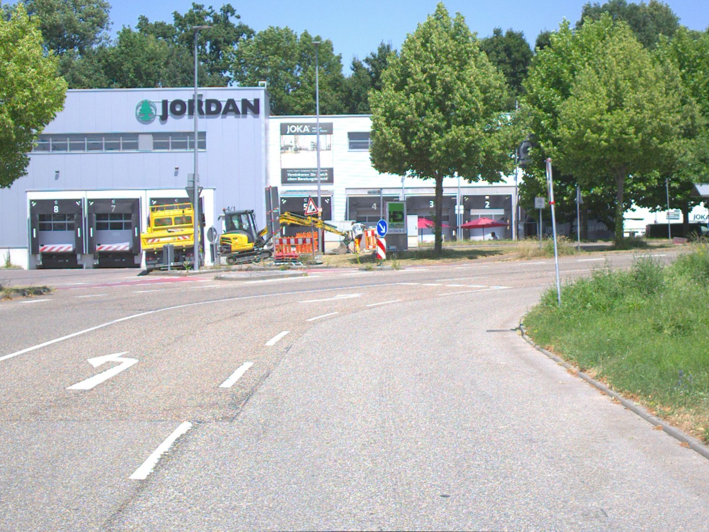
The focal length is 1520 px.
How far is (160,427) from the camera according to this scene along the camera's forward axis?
12124mm

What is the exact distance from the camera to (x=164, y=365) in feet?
57.8

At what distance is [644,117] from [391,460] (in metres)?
52.5

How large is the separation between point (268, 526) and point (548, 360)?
1127 cm

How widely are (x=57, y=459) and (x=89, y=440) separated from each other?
927 millimetres

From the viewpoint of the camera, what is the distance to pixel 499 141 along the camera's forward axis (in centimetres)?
6194

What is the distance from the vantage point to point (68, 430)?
1183 cm

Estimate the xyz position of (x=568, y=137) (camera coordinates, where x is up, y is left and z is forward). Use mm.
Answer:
(6129, -10282, 72944)

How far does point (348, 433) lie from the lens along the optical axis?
11.8m

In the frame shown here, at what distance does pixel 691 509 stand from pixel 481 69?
54.2 m

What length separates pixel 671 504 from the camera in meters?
8.74

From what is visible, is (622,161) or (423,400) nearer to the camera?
(423,400)

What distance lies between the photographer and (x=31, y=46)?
36.7 meters

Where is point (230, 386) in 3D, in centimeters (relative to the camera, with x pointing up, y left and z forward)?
(-121, 125, 1540)

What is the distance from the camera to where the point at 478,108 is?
61276mm

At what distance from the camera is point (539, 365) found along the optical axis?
59.4 feet

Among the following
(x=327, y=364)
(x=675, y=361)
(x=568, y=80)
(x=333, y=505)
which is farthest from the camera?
(x=568, y=80)

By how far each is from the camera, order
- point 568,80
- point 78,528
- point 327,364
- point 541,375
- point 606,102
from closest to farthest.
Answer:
point 78,528 → point 541,375 → point 327,364 → point 606,102 → point 568,80

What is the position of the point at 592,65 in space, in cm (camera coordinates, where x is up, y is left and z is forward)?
(956, -1142, 7272)

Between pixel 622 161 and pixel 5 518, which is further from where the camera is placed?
pixel 622 161

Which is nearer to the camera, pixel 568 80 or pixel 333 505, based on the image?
pixel 333 505

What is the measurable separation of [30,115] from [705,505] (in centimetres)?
2805

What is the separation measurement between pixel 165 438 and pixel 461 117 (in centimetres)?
5229
